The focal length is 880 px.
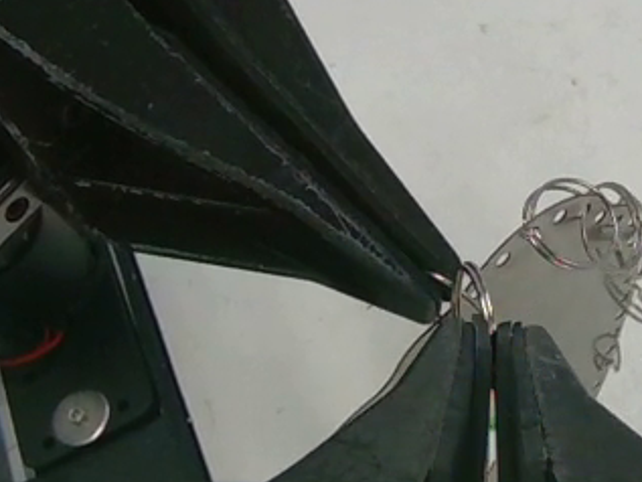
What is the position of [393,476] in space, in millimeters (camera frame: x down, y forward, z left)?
(22, 81, -7)

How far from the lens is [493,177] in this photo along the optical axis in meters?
0.483

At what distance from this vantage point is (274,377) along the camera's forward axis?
1.524 feet

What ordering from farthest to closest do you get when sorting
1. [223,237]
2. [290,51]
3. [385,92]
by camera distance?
1. [385,92]
2. [223,237]
3. [290,51]

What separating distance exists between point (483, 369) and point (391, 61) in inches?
16.98

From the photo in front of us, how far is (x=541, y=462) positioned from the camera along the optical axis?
8.5 centimetres

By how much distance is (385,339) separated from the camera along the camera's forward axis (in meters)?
0.457

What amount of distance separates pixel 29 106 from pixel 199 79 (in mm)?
33

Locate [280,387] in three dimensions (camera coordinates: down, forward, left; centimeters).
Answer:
(7.4, 46.1, 1.8)

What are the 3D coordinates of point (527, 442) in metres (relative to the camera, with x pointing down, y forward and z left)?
(0.021, 0.090, -0.022)

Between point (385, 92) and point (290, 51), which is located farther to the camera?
point (385, 92)

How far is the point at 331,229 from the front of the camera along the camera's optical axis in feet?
0.557

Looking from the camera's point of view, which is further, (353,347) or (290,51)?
(353,347)

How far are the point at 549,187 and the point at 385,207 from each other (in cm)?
31.3

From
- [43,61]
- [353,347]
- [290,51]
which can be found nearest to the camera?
[43,61]

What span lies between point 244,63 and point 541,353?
7.6 centimetres

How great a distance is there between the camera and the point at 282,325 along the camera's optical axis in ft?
1.566

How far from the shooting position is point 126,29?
0.490 ft

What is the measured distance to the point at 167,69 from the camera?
0.505ft

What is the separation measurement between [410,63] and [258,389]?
0.215 m

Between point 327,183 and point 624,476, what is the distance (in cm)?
10.3

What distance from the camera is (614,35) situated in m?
0.505
